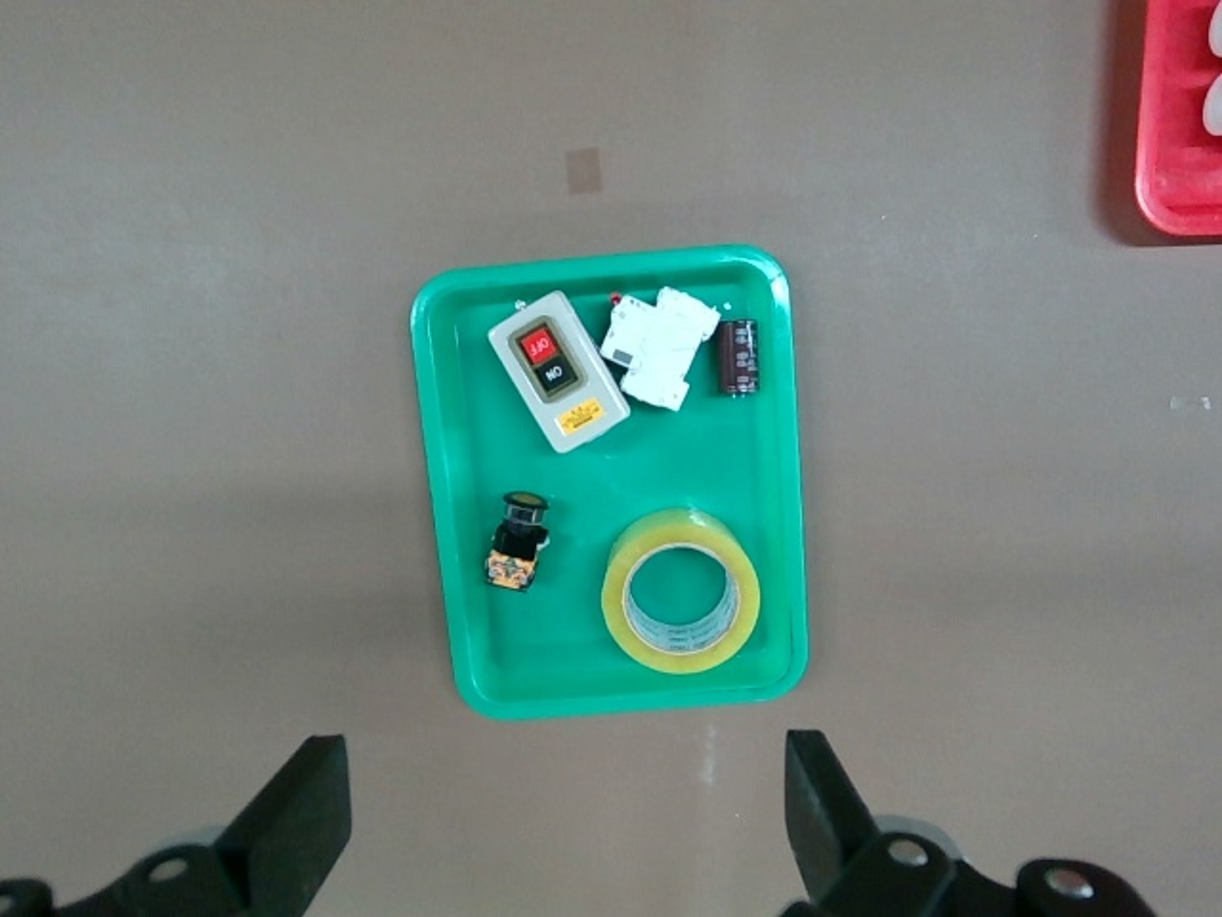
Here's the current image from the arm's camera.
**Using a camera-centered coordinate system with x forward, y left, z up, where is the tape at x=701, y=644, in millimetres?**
(532, -61, -128)

